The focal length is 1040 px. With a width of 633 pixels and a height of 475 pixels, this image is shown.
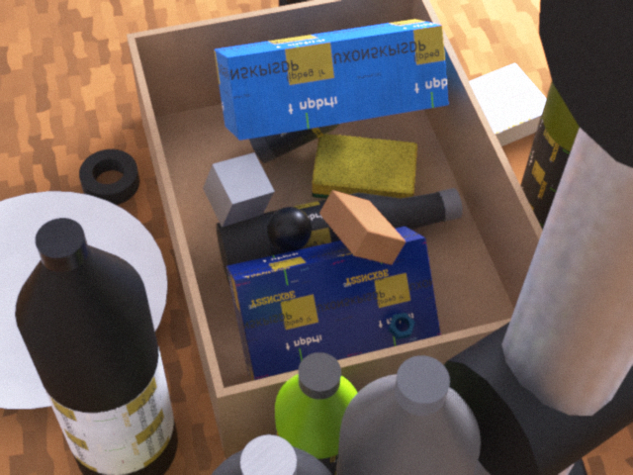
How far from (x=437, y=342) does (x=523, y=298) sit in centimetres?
20.8

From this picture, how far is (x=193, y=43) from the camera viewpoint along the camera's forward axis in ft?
3.37

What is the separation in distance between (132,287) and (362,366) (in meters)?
0.21

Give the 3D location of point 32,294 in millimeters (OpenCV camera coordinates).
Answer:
(-183, 37, 667)

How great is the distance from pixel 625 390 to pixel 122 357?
0.33m

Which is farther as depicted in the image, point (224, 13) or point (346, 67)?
point (224, 13)

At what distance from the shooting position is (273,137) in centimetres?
102.8

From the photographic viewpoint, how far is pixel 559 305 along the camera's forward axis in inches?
22.35

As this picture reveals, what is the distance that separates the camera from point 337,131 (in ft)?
3.58

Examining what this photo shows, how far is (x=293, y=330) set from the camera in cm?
87.0

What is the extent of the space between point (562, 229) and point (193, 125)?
0.63 m

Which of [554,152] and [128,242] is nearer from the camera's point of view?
[554,152]

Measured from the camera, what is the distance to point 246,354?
2.932 feet

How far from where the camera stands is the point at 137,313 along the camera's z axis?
690 millimetres

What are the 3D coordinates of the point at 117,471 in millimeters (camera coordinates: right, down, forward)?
(-159, 187, 827)

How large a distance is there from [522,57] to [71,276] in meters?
0.68

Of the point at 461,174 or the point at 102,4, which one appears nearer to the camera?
the point at 461,174

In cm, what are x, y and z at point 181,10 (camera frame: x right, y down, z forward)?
(-15.5, -26.1, 119.4)

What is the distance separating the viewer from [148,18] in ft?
3.89

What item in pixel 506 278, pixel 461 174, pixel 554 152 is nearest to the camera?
pixel 554 152

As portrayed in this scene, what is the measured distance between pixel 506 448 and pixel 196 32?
1.763 feet

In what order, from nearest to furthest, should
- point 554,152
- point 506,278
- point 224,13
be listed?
point 554,152, point 506,278, point 224,13

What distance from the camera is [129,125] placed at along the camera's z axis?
1094 mm
